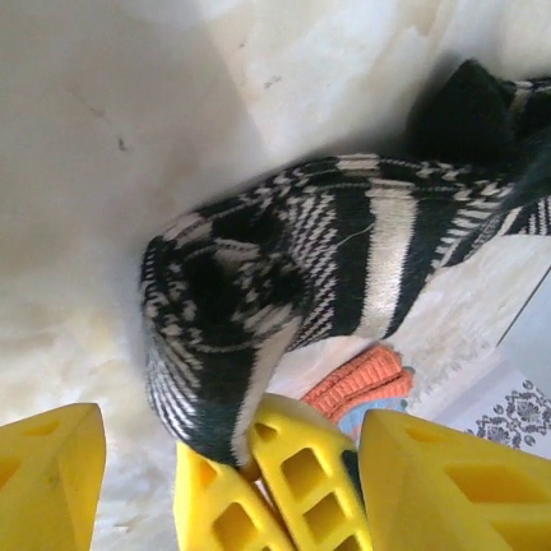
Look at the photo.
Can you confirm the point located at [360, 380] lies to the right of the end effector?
yes
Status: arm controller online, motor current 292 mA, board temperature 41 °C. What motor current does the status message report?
The reported motor current is 292 mA.
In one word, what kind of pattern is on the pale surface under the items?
Marbled
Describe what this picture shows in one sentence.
Yellow gripper fingers are at a black-and-white patterned knitted item, which looks like a sock, on a pale marbled surface, with a folded orange cloth item nearby.
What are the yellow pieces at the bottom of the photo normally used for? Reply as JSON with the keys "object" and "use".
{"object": "gripper fingers", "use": "grasping and holding things"}
